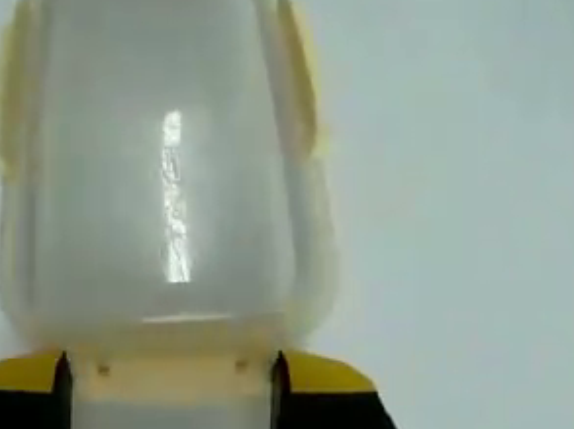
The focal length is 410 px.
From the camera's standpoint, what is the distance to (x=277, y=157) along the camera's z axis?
15.1cm

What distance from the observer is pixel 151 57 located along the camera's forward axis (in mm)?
146

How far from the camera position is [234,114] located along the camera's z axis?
15.0 cm

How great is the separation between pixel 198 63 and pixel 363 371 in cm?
13.2

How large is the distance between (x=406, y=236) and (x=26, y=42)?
0.567 feet

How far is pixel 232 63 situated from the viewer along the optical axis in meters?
0.156

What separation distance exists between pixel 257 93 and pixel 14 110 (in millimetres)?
95

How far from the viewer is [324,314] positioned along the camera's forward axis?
143mm

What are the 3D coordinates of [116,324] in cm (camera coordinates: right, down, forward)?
(-5.3, 3.7, 12.2)

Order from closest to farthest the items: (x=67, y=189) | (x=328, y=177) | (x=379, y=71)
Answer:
(x=67, y=189) < (x=328, y=177) < (x=379, y=71)

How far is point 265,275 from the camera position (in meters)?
0.140

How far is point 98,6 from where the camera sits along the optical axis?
145 mm

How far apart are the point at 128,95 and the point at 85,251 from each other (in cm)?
6.1

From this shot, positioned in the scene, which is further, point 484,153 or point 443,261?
point 484,153

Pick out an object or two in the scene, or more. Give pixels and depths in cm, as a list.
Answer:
- white round table (518, 143): 19.4 cm
- near-end yellow latch (171, 379): 12.2 cm

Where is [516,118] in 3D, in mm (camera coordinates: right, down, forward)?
(130, -45, 198)

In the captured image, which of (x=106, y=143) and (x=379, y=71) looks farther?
(x=379, y=71)

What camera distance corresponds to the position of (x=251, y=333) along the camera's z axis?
13.4 centimetres
